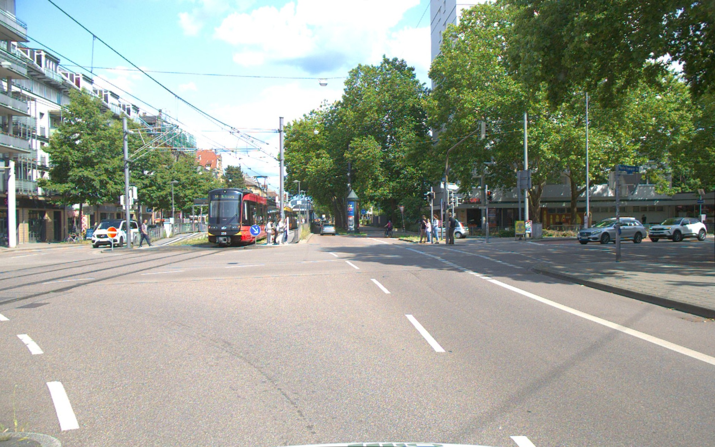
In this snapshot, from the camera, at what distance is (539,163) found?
58.6 m

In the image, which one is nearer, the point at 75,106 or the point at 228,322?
the point at 228,322

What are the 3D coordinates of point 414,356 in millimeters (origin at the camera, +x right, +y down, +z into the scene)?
(614, 1559, 7191)

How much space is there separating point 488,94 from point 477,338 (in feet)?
152

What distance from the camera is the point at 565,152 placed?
173 ft

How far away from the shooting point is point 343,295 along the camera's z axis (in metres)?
13.1

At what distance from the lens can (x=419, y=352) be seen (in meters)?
7.48

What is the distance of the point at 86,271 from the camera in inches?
773

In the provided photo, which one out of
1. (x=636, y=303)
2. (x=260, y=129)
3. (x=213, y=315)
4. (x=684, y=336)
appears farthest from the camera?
(x=260, y=129)

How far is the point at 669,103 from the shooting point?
5664cm

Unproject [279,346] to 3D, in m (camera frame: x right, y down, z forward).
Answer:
(-1.07, 1.54, 7.69)

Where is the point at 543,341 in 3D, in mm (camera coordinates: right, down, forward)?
(2444, 1565, 8145)

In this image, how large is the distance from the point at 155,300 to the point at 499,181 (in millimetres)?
62994

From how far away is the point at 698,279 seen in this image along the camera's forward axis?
1433 cm

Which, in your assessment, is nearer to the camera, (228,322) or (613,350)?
(613,350)

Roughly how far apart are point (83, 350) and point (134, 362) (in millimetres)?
1018

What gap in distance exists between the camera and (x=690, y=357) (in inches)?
282

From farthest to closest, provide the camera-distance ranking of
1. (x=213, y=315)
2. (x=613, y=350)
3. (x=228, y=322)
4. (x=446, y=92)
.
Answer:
(x=446, y=92) → (x=213, y=315) → (x=228, y=322) → (x=613, y=350)

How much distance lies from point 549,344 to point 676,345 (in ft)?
5.40

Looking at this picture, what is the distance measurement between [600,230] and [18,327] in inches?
1289

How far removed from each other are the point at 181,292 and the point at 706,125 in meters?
59.2

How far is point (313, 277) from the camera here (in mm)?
16811

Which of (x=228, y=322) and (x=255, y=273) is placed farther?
(x=255, y=273)
